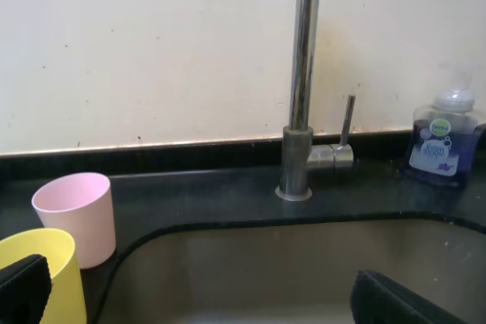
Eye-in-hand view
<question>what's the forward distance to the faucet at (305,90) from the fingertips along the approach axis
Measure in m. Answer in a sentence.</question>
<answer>The forward offset of the faucet at (305,90) from the gripper's fingertips along the approach axis is 0.297 m.</answer>
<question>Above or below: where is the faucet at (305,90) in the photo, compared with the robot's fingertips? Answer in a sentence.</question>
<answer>The faucet at (305,90) appears above the robot's fingertips in the photo.</answer>
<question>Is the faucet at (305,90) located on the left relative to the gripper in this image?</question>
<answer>Nope.</answer>
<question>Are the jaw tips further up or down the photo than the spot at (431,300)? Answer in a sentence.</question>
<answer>The jaw tips are further up in the photo.</answer>
